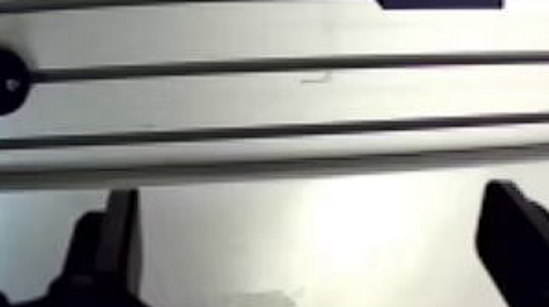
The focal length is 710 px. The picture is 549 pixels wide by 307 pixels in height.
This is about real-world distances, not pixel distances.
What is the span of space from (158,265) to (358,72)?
0.21m

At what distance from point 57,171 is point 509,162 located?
0.34 meters

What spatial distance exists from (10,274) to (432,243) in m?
0.33

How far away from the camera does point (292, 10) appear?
1.451 ft

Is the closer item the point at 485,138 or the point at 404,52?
the point at 404,52

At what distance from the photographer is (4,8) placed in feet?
1.37

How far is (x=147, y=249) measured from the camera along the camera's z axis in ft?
1.69

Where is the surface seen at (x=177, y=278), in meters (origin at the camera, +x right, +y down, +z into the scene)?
(-0.074, 0.097, 0.537)

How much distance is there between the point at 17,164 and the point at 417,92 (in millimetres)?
286

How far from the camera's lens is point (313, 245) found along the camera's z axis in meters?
0.53

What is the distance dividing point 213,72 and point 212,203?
0.10 metres

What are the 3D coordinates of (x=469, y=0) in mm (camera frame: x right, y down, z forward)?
(110, -84, 378)

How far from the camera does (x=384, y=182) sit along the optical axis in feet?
1.68

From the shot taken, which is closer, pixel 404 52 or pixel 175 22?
pixel 175 22

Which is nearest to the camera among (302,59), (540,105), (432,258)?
(302,59)

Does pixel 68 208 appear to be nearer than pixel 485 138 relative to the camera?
Yes

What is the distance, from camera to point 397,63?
477mm

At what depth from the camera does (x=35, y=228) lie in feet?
1.60

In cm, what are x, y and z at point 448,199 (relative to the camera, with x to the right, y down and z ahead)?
(13.4, 3.5, 52.9)

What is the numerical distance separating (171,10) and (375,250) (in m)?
0.25

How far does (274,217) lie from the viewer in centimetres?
51.5

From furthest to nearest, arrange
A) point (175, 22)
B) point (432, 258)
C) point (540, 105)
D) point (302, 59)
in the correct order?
point (432, 258) → point (540, 105) → point (302, 59) → point (175, 22)

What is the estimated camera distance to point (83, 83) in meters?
0.45
